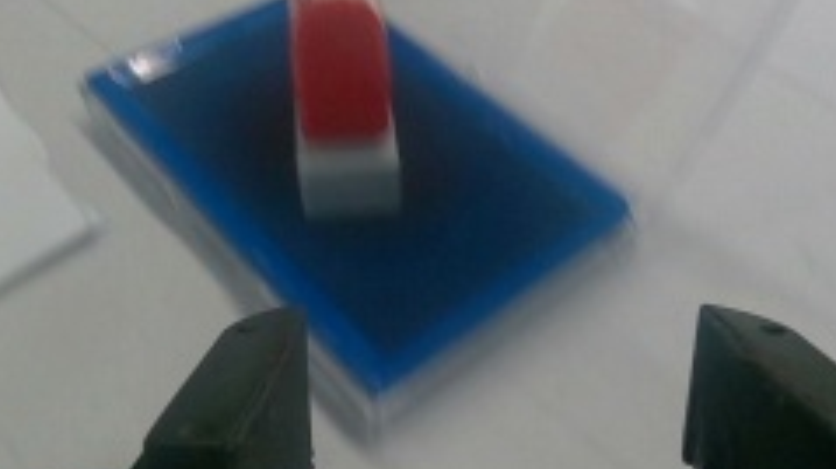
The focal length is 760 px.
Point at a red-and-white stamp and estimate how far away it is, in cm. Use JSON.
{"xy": [348, 82], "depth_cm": 16.7}
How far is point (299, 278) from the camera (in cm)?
17.5
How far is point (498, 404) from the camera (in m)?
0.17
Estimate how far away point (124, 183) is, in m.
0.21
